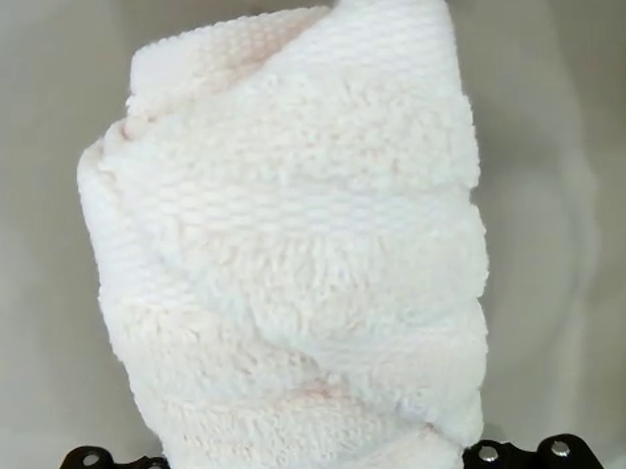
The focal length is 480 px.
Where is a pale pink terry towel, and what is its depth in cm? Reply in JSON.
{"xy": [283, 216], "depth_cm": 6.7}
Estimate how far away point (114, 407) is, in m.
0.141
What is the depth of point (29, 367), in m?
0.131
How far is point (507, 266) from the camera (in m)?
0.150
